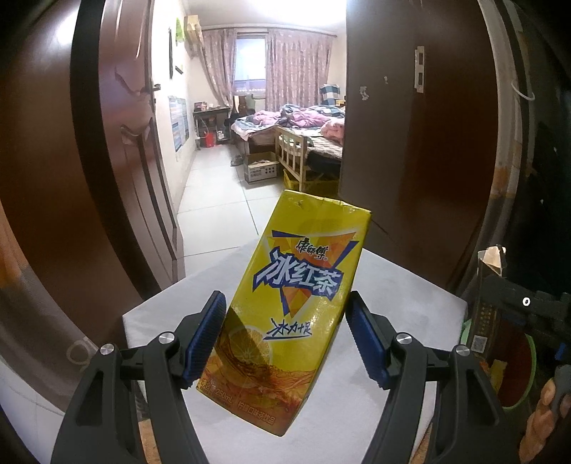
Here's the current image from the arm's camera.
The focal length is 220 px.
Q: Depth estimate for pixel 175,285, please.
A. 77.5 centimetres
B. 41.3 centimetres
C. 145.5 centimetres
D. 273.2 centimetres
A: B
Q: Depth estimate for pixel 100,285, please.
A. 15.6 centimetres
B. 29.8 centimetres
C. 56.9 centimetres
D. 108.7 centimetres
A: B
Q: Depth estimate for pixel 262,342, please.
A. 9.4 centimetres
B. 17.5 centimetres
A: A
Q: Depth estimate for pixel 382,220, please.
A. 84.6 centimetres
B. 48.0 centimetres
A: A
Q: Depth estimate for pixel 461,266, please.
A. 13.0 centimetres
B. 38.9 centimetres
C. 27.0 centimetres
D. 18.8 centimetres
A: B
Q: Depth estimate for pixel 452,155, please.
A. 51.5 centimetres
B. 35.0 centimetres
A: B
